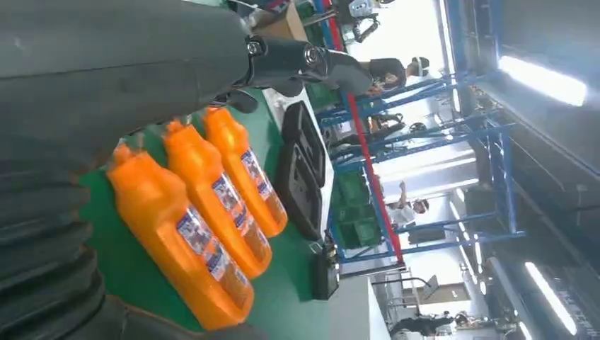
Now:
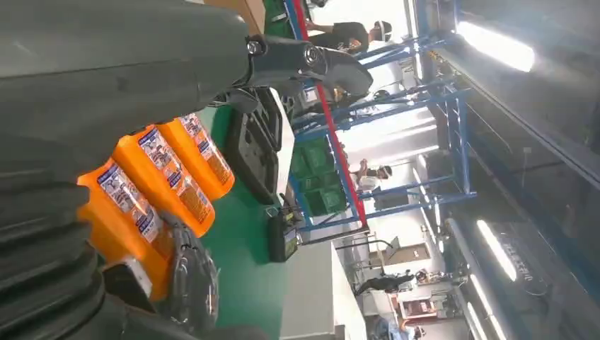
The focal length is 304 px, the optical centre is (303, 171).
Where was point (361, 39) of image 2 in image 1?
[397, 74]
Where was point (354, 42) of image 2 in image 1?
[391, 76]
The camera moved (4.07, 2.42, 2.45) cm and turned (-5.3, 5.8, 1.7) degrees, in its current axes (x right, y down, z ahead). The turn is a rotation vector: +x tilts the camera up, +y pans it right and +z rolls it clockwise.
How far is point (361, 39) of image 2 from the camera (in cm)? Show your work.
Match in image 1: (397, 74)
Lens distortion: small
Corrected for the turn = (397, 74) rotated by (5.3, -5.8, -1.7) degrees = (363, 43)
Parallax in y = 43 - 39 = 4 px, too small to triangulate
Depth: about 255.7 cm
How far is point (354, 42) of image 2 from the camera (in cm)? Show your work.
Match in image 1: (391, 76)
Lens distortion: small
Corrected for the turn = (391, 76) rotated by (5.3, -5.8, -1.7) degrees = (358, 45)
Parallax in x = 358 - 354 = 4 px, too small to triangulate
Depth: about 257.1 cm
